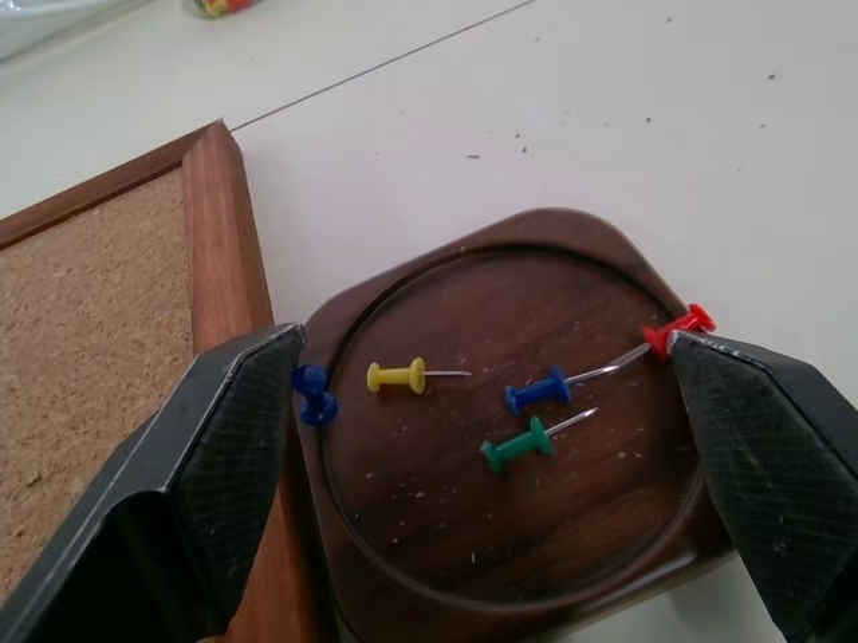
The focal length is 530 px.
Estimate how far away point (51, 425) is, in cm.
15.3
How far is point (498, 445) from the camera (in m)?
0.119
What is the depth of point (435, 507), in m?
0.115
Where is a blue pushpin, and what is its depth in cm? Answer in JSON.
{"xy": [553, 387], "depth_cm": 12.2}
